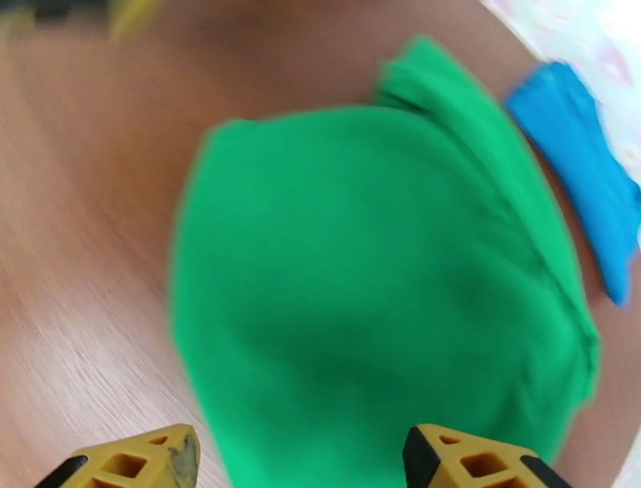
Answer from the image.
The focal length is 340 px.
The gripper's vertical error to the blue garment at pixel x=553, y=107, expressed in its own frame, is 4.5 in up.
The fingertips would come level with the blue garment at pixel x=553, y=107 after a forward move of 7.6 in.
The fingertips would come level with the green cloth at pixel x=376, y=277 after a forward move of 4.1 in.
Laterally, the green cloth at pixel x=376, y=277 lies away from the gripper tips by 1.3 in to the right.
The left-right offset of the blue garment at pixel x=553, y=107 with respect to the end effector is 8.4 in to the right.
